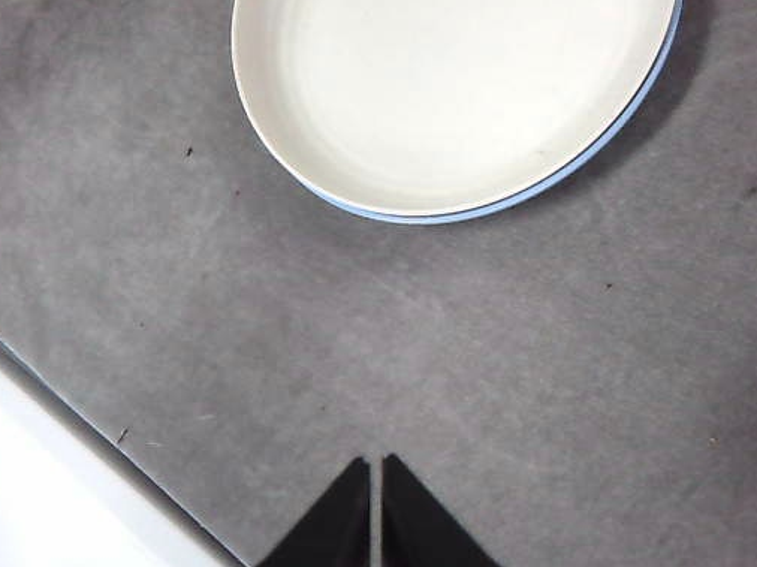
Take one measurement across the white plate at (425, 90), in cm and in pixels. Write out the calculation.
Actual size ≈ 19.0 cm
Edges: (240, 91), (645, 91)
Size in pixels = 645 - 240 = 405 px
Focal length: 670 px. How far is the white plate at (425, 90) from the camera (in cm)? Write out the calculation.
Distance = focal length · actual size / size in pixels = 670 · 19.0 / 405 = 31.4 cm
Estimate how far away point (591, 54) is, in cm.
29.5
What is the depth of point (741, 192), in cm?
27.0
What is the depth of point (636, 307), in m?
0.275
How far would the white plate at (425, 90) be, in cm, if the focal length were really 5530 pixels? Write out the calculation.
Distance = focal length · actual size / size in pixels = 5530 · 19.0 / 405 = 259.4 cm
